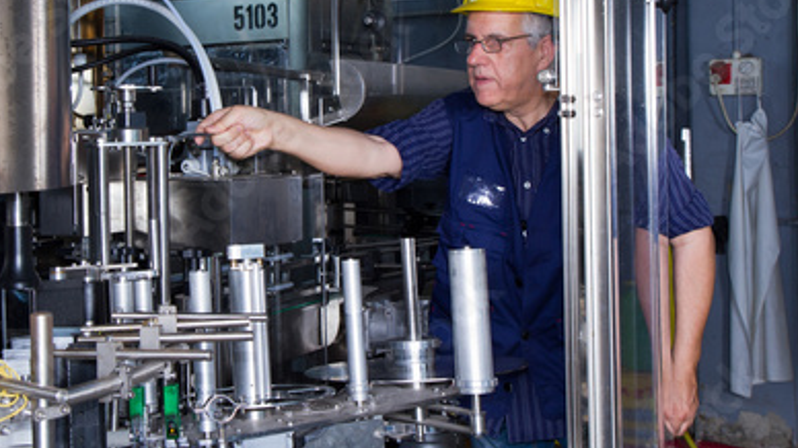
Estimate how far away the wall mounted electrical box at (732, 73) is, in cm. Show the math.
Opposite edges: (708, 75), (762, 75)
Real size ~ 19.1 cm
Size in the image = 762 - 708 = 54 px
Focal length ~ 970 px
Distance from the camera = focal length * real size / size in the image = 970 * 19.1 / 54 = 343.1 cm
